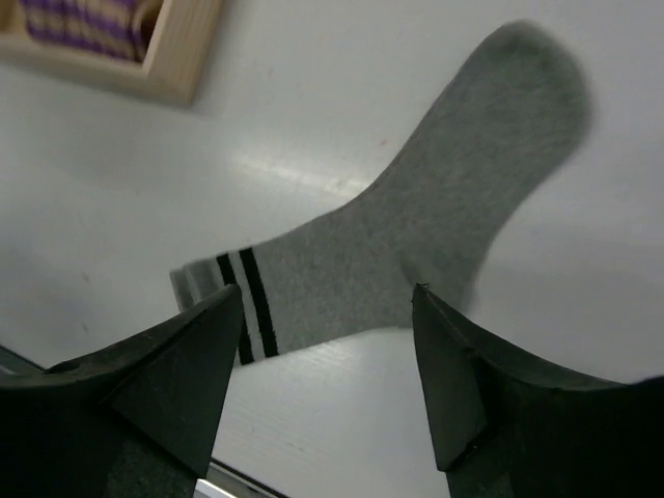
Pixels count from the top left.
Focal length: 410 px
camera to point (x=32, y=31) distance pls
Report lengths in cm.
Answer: In camera coordinates, point (x=32, y=31) has a depth of 28.7 cm.
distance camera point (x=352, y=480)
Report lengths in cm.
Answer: The range from the camera to point (x=352, y=480) is 26.4 cm.
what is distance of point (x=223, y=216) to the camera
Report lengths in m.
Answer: Seen from the camera, point (x=223, y=216) lies at a depth of 0.302 m.
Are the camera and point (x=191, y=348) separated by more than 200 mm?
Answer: No.
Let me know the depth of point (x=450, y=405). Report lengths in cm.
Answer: The estimated depth of point (x=450, y=405) from the camera is 9.6 cm.
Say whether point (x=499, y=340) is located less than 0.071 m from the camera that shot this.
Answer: No.
